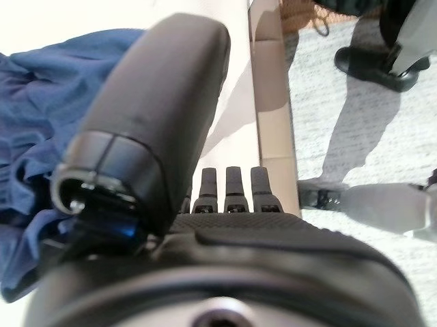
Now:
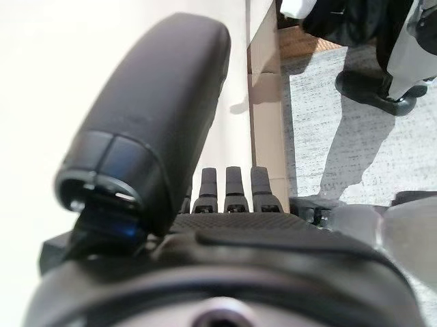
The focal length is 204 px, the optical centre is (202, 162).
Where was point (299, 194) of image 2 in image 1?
[300, 178]
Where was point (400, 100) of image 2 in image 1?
[403, 75]
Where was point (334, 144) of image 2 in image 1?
[334, 124]
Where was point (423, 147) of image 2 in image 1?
[424, 124]
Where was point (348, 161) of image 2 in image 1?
[350, 140]
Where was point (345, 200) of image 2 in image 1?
[348, 182]
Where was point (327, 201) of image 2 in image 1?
[329, 183]
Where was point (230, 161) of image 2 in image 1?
[233, 140]
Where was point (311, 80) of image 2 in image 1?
[309, 56]
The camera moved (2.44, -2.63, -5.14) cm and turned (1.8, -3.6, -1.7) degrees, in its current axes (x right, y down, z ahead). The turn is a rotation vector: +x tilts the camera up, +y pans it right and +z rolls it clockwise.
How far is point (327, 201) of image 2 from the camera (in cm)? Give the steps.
Match in image 1: (329, 183)
Lens distortion: small
Without the rotation = (329, 183) rotated by (-1.8, 3.6, 1.7) degrees = (347, 195)
Parallax in x = 347 - 327 = 20 px
Pixels from centre = 347 - 202 = 145 px
Depth = (focal length · move right - pixels from centre · move ahead) / parallax = (204 · 2.44 - 145 · (-5.14)) / 20 = (497.76 - (-745.3)) / 20 = 1243.06 / 20 = 62.2 cm
